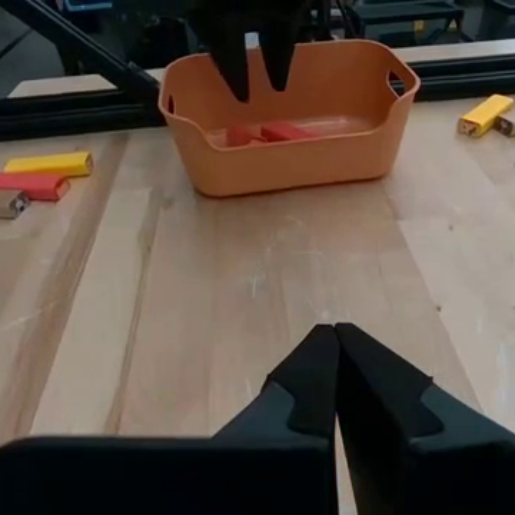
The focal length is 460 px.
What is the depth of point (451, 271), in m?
0.311
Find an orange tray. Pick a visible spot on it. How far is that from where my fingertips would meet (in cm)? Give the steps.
Where the fingertips would meet: pixel (338, 340), depth ≈ 10.9 cm
Orange tray: pixel (291, 149), depth ≈ 35.5 cm
Forward = object depth - fingertip depth = 35.5 - 10.9 = 24.6 cm
Right of the fingertips ≈ -1.2 cm
Down from the fingertips ≈ -10.4 cm
Total distance = √(forward² + right² + down²) = √(24.6² + (-1.2)² + (-10.4)²) = 26.7 cm
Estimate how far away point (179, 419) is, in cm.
23.9
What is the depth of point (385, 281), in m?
0.307
